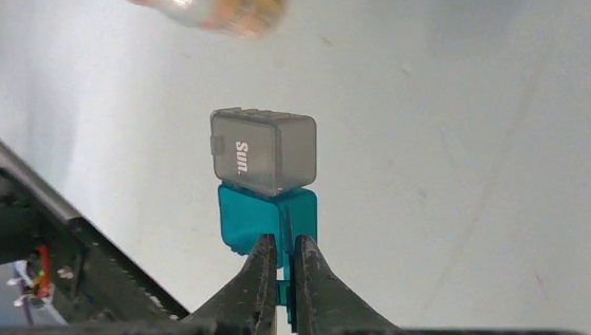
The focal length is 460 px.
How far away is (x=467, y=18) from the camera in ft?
0.770

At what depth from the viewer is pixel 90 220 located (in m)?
0.452

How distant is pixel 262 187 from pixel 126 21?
0.298m

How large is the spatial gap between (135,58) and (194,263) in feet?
0.591

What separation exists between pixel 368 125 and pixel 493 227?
8.9 centimetres

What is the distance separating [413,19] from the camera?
0.821ft

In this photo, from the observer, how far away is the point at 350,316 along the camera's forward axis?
8.0 cm

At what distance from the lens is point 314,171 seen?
0.164 metres

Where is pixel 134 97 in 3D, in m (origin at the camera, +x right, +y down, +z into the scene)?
(-0.139, -0.060, 0.394)

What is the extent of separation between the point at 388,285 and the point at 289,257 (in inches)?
6.41

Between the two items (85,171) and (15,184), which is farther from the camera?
(15,184)

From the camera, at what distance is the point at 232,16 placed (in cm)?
27.1

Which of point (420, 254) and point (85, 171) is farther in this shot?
point (85, 171)

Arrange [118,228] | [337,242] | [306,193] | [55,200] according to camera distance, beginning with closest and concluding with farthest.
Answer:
1. [306,193]
2. [337,242]
3. [118,228]
4. [55,200]

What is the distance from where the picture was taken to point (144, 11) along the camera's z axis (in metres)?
0.377

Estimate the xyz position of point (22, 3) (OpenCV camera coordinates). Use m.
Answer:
(-0.293, -0.175, 0.490)

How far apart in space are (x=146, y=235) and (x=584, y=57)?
0.345 m

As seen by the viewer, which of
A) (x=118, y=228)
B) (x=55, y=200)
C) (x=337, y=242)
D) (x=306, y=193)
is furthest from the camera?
(x=55, y=200)

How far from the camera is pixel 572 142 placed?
0.212m

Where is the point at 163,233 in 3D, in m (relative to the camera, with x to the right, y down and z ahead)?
(-0.114, 0.057, 0.388)

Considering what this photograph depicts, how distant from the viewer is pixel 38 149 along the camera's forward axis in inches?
19.63
